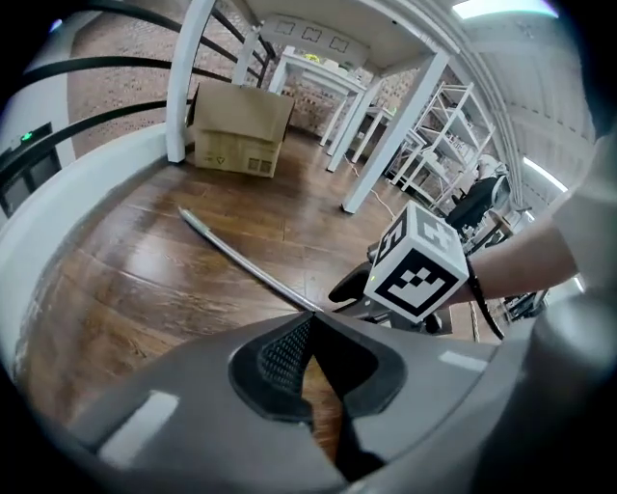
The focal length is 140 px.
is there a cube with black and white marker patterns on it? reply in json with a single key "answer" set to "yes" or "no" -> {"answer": "yes"}
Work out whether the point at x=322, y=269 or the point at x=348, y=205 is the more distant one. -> point at x=348, y=205
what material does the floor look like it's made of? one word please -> wood
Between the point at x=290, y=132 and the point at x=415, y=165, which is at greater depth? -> point at x=415, y=165
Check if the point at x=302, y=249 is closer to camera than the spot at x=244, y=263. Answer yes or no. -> No
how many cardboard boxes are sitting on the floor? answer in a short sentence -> there is one cardboard box on the floor.
